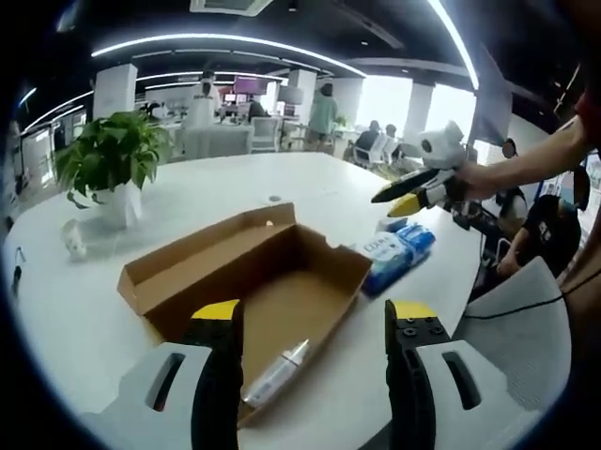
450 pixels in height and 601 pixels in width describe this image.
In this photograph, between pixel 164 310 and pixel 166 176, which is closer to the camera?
pixel 164 310

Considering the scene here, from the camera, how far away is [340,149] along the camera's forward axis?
4074 mm

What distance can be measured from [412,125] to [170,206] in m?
5.436

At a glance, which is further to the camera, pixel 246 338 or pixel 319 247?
pixel 319 247

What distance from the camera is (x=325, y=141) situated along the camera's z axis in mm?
3647

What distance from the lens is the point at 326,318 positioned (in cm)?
28.3

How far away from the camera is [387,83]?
4.387 meters

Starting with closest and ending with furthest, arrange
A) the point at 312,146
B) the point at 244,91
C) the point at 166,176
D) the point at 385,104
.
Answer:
the point at 166,176, the point at 244,91, the point at 312,146, the point at 385,104

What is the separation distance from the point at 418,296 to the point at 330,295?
190 millimetres

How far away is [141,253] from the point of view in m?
0.312

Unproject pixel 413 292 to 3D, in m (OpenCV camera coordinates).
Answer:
(0.217, 0.155, 0.352)

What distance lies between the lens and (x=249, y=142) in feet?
3.772

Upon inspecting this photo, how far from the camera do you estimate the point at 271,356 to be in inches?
8.43

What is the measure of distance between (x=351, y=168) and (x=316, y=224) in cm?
72.4

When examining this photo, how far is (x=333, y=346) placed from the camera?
0.243 m

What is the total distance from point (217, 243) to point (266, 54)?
6.068 metres

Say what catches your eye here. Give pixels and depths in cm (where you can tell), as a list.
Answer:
- white tube (277, 373): 17.5 cm
- potted plant (111, 159)
- brown cardboard shoe box (282, 281): 33.8 cm
- grey chair (521, 328)
- white table (235, 183): 69.2 cm
- soft blue tissue pack (396, 251): 35.7 cm

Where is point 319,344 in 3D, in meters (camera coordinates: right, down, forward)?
(0.015, 0.181, 0.241)
